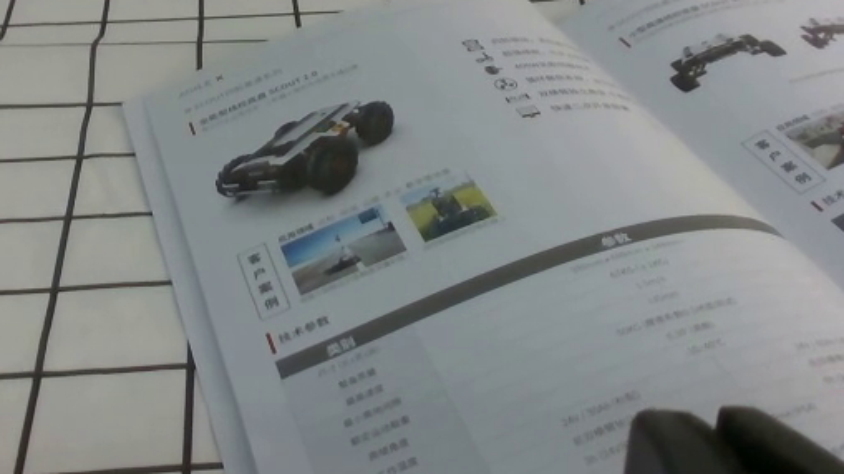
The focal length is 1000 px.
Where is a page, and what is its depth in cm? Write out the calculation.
Pixel: (450, 304)
Edges: (236, 399), (757, 215)
Size in pixels = √((757 - 236)² + (399 - 215)²) = 553 px
Actual size ≈ 19.2 cm
Distance = focal length × actual size / size in pixels = 1000 × 19.2 / 553 = 34.7 cm
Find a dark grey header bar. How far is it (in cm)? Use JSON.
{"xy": [655, 229], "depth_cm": 33.5}
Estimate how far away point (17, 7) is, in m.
0.53
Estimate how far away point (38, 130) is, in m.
0.44
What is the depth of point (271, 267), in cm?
35.6
